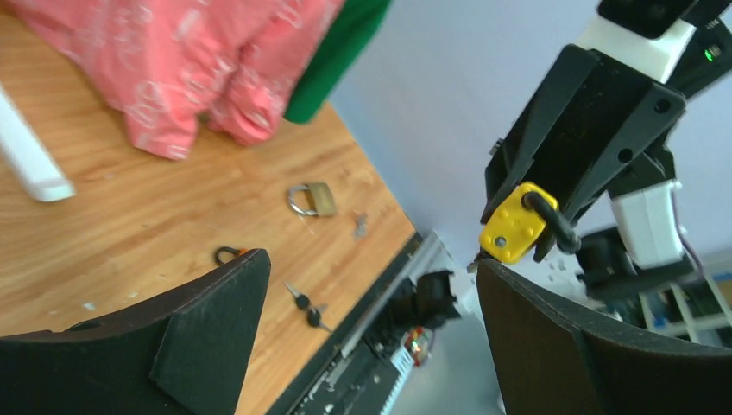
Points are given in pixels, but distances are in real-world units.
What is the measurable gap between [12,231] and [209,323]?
1.372 ft

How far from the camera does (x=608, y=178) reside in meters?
0.221

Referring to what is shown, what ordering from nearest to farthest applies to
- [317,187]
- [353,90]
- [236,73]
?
[236,73] < [317,187] < [353,90]

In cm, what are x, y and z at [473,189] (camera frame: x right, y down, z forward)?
(23.7, -5.1, 87.6)

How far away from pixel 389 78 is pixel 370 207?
301 mm

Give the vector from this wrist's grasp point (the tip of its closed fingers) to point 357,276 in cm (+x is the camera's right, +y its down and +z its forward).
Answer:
(-2.7, 10.2, 54.6)

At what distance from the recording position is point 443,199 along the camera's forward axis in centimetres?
91.5

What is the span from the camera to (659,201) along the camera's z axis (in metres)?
0.387

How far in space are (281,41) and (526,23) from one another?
0.507 m

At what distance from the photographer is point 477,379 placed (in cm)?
82.3

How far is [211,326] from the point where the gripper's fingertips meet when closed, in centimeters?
6.8

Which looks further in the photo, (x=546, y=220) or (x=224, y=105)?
(x=224, y=105)

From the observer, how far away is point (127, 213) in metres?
0.451

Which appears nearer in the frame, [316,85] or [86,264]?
[86,264]

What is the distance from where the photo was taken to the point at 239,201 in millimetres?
576

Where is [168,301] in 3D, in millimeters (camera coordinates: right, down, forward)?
(-49, 21, 89)

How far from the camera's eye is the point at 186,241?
1.604 ft

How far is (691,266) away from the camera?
0.447 m

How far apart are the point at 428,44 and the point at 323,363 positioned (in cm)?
65.5

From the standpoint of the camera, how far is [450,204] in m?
0.913

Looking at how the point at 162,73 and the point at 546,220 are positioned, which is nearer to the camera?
the point at 546,220

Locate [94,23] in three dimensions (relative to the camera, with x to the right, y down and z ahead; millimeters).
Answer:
(-304, -205, 403)

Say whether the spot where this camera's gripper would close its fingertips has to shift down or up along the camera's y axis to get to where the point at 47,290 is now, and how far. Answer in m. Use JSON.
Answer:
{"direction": "down", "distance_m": 0.060}

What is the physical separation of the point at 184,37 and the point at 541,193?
0.392 m

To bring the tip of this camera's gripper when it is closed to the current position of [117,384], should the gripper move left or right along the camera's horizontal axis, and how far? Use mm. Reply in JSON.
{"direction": "left", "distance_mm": 42}

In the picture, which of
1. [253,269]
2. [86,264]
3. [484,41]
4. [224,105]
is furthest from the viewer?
[484,41]

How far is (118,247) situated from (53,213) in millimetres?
71
